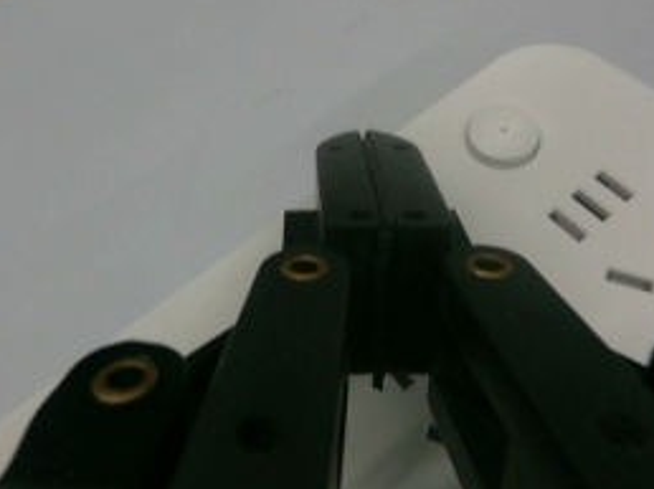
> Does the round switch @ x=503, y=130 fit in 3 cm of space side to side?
yes
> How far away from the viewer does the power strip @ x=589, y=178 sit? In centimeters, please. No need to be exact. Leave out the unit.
11
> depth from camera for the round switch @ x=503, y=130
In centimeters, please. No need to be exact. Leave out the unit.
12
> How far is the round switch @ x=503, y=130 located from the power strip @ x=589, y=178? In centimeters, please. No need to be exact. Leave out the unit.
2
